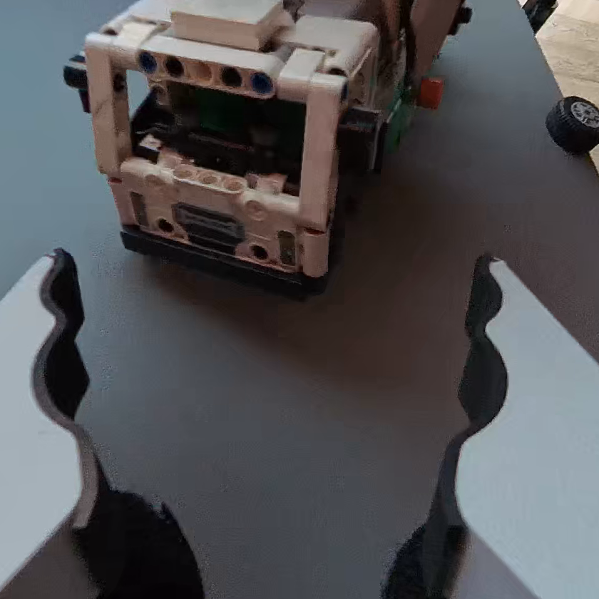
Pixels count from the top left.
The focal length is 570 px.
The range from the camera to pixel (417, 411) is 20.3 cm.
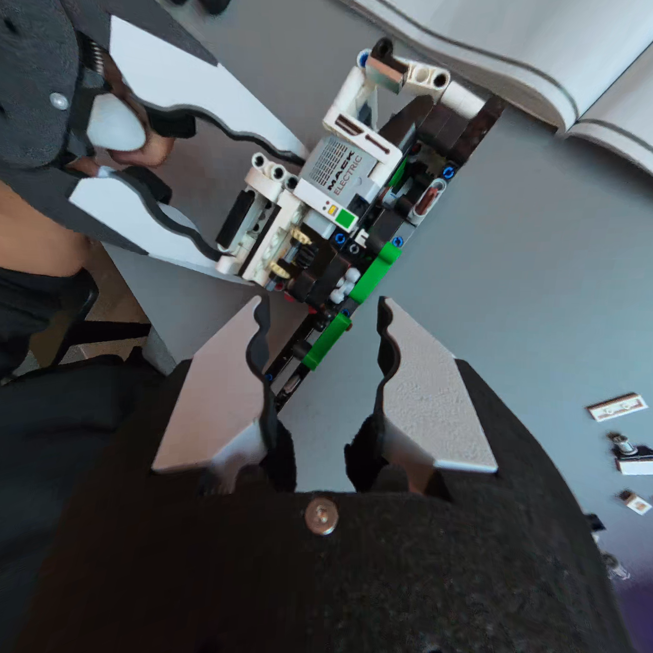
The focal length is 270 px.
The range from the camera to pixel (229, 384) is 8.2 cm.
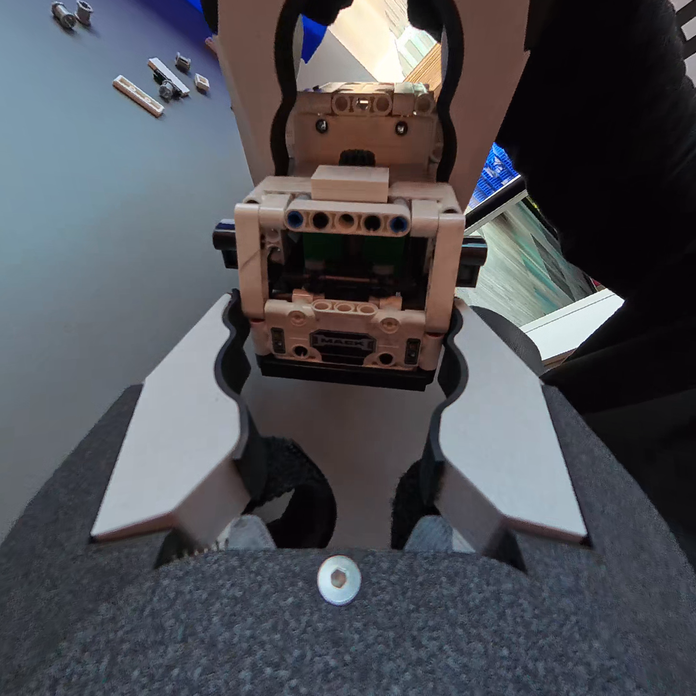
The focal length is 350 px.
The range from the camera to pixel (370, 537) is 18.0 cm.
